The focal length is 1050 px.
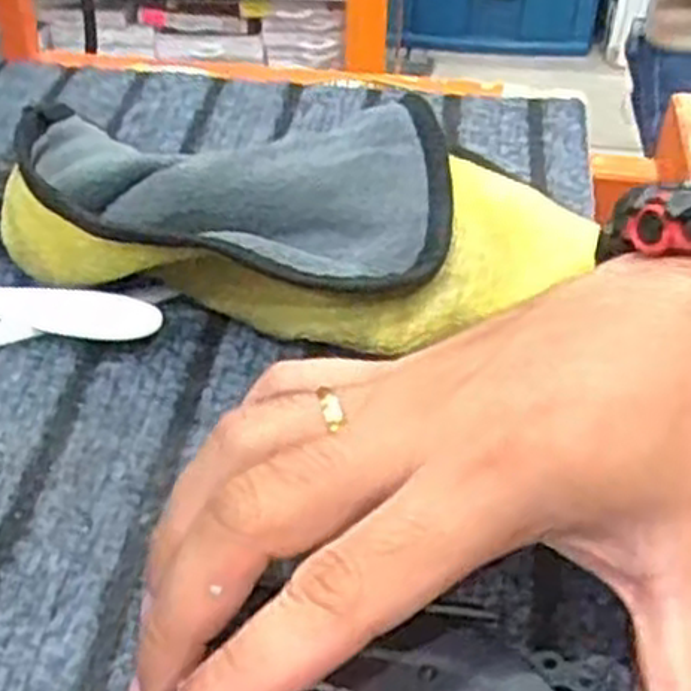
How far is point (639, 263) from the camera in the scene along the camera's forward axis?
279 mm

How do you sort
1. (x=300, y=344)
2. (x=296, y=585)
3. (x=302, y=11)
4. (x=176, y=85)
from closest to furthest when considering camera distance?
(x=296, y=585) < (x=300, y=344) < (x=176, y=85) < (x=302, y=11)

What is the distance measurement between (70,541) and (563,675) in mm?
130

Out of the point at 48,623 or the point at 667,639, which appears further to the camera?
the point at 48,623

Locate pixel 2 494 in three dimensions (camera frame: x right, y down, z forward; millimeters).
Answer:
(-96, 42, 290)

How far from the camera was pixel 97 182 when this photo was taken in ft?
1.126

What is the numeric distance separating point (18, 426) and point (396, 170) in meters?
0.145

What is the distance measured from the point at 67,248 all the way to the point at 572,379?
6.63 inches

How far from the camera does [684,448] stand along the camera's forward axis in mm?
236

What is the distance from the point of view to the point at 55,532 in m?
0.281

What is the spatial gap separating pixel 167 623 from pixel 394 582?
0.174 feet

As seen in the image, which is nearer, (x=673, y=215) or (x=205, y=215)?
(x=673, y=215)

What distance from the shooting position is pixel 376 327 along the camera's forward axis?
1.076ft

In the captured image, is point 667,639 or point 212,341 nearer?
point 667,639

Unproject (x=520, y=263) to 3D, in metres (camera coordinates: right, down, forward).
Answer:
(0.055, -0.026, 0.337)

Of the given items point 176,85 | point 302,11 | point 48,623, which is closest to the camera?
point 48,623

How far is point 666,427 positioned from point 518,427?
3.4cm

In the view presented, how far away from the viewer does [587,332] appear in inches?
9.98

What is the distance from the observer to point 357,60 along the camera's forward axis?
40.04 inches

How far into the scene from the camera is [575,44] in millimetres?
2295

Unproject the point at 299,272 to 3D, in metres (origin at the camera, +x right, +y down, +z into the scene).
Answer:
(-0.014, -0.022, 0.319)

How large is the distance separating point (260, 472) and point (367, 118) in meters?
0.171

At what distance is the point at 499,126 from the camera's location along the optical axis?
0.443 meters
